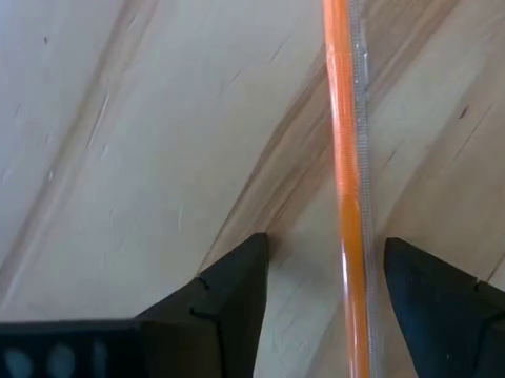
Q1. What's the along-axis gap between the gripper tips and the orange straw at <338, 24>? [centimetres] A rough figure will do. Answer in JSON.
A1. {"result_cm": 2}

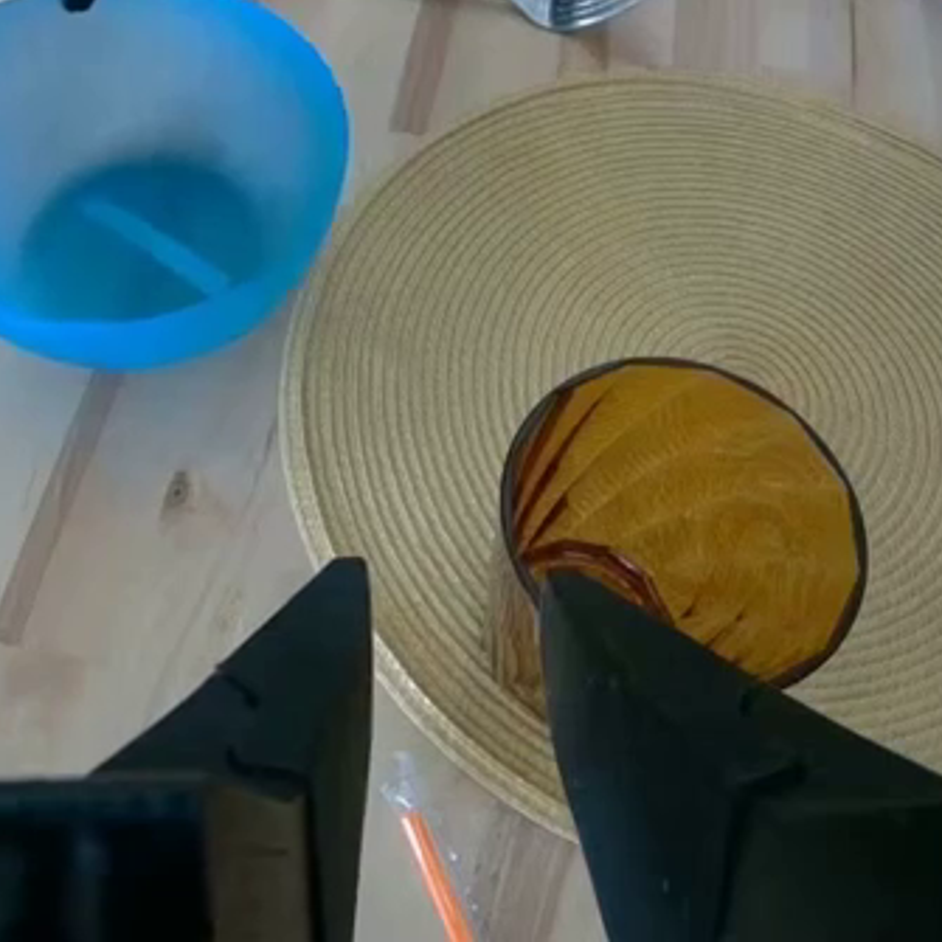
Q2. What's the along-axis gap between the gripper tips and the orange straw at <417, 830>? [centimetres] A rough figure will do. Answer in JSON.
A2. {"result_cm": 16}

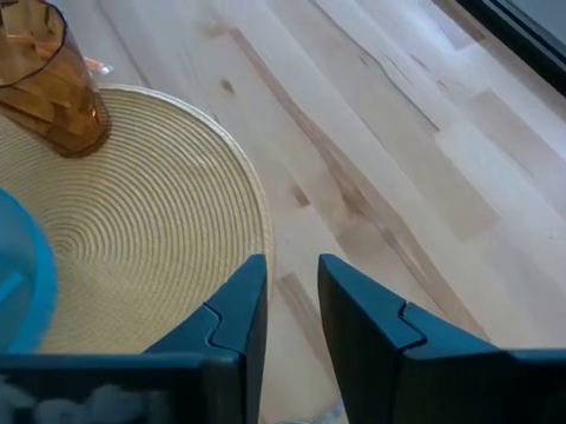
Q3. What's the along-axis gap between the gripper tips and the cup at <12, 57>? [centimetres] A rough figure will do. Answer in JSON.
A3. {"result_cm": 23}

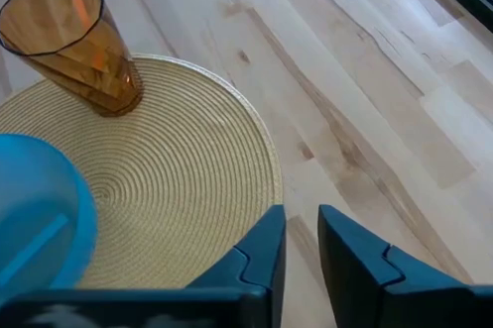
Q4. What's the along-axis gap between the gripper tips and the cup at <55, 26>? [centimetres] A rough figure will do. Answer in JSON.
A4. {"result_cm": 22}

